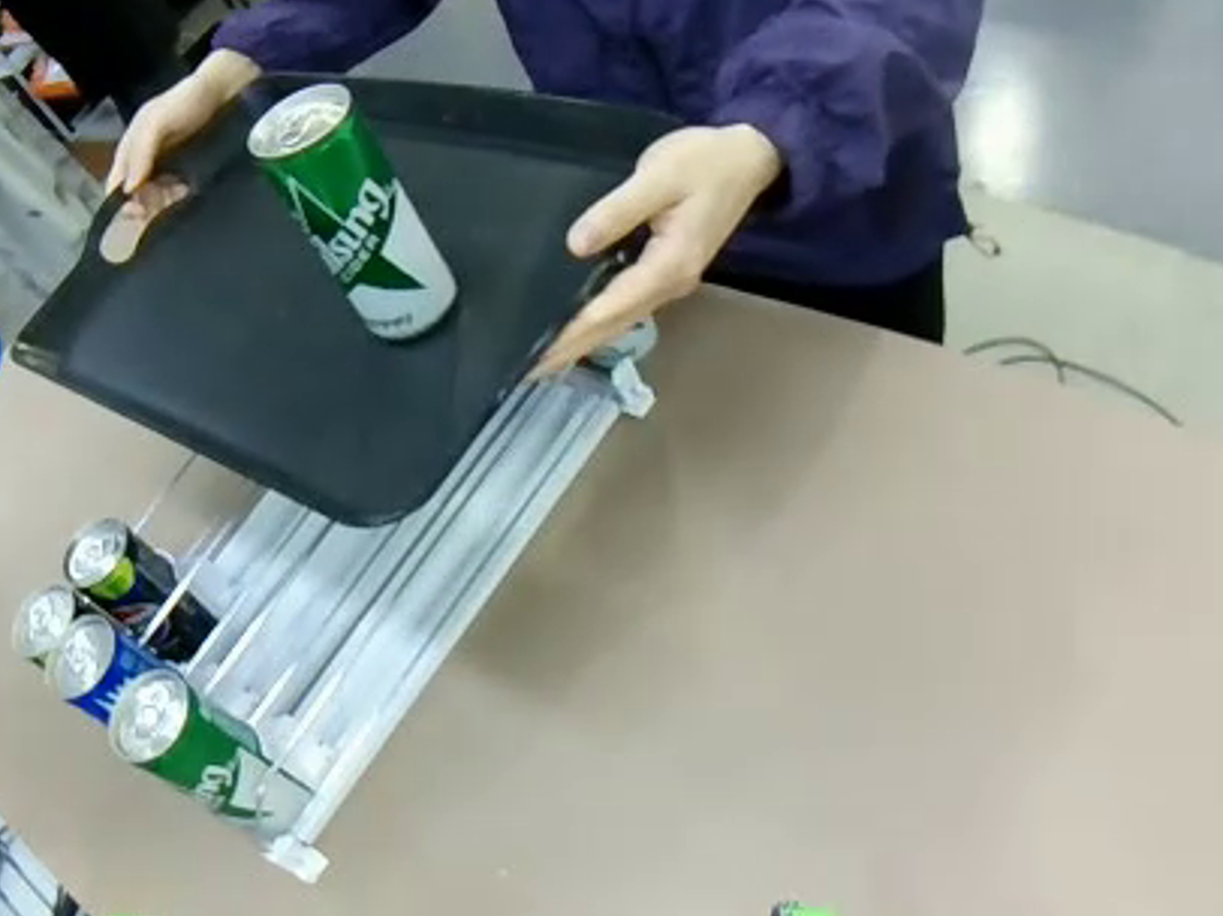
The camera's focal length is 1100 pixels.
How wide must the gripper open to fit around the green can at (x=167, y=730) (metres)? 0.044
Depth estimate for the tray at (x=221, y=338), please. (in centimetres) 63.7
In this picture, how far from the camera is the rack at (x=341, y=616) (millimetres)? 715
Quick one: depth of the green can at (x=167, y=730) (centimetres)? 54.5
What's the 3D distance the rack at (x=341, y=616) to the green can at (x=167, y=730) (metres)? 0.191
